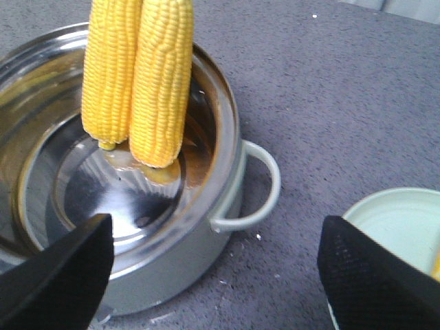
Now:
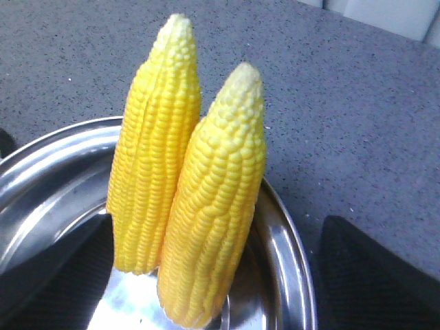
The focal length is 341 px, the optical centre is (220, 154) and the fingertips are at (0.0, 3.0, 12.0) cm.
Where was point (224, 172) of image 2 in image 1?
[168, 15]
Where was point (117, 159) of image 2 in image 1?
[91, 34]
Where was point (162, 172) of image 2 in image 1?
[125, 38]
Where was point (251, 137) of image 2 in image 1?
out of view
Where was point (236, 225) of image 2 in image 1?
[180, 60]
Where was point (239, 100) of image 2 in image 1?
out of view
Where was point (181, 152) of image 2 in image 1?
[137, 22]
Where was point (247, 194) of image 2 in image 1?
[185, 34]
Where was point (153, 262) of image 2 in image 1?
[125, 127]
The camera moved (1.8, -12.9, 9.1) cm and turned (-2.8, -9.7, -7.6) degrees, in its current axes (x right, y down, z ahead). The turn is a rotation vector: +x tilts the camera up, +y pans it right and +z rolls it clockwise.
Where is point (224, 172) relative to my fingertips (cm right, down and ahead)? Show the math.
In image 1: (168, 15)
Lens distortion: small
Without the rotation = (168, 15) rotated by (2.8, 9.7, 7.6) degrees = (246, -6)
Parallax in y = -6 − 172 = -178 px
Pixels from centre = -6 − 154 = -160 px
Depth = (focal length × move down − pixels from centre × move ahead) ÷ parallax = (341 × (-12.9) − (-160) × 9.1) ÷ (-178) = (-4398.9 − (-1456)) ÷ (-178) = -2942.9 ÷ (-178) = 16.5 cm
Right of the camera = (x − centre x) × depth ÷ focal length = (224 − 220) × 16.5 ÷ 341 = 0.2 cm
Down from the camera = (y − centre y) × depth ÷ focal length = (172 − 154) × 16.5 ÷ 341 = 0.9 cm
Offset = (right, down, depth) − fingertips = (0.2, 0.9, 16.5) − (0.0, 3.0, 12.0) = (0.2, -2.1, 4.5) cm
Between the fingers? no
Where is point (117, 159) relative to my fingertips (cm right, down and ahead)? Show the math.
In image 1: (91, 34)
Lens distortion: small
Without the rotation = (91, 34) rotated by (2.8, 9.7, 7.6) degrees = (169, 9)
Parallax in y = 9 − 159 = -150 px
Pixels from centre = 9 − 154 = -145 px
Depth = (focal length × move down − pixels from centre × move ahead) ÷ parallax = (341 × (-12.9) − (-145) × 9.1) ÷ (-150) = (-4398.9 − (-1319.5)) ÷ (-150) = -3079.4 ÷ (-150) = 20.5 cm
Right of the camera = (x − centre x) × depth ÷ focal length = (117 − 220) × 20.5 ÷ 341 = -6.2 cm
Down from the camera = (y − centre y) × depth ÷ focal length = (159 − 154) × 20.5 ÷ 341 = 0.3 cm
Offset = (right, down, depth) − fingertips = (-6.2, 0.3, 20.5) − (0.0, 3.0, 12.0) = (-6.2, -2.7, 8.5) cm
Between the fingers? no
